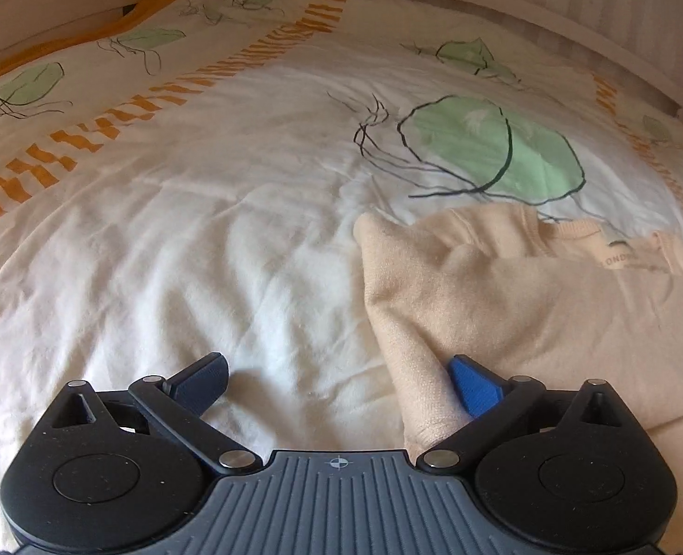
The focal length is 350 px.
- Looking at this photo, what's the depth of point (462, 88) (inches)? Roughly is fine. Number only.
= 19
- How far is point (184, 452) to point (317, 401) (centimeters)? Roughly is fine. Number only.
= 8
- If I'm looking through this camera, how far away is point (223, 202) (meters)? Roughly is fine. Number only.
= 0.22
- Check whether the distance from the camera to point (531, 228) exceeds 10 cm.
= Yes
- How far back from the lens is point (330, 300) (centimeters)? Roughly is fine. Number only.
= 17
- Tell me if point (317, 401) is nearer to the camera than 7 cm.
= No
